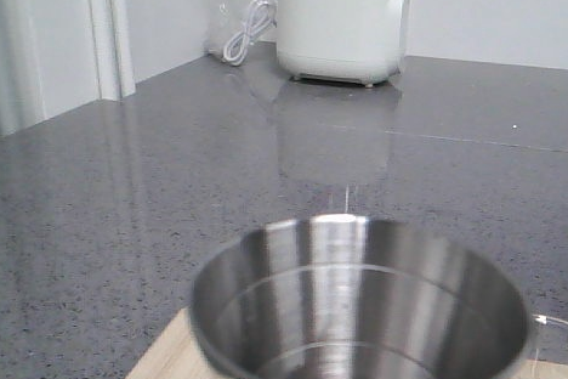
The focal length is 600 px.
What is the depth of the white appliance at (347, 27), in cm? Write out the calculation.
Physical size ≈ 20.4 cm
Opposite edges: (278, 27), (405, 27)
Size in pixels = 405 − 278 = 127 px
Depth = focal length × physical size / size in pixels = 600 × 20.4 / 127 = 96.4 cm
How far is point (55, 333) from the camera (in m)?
0.343
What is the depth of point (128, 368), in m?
0.320
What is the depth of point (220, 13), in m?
1.109
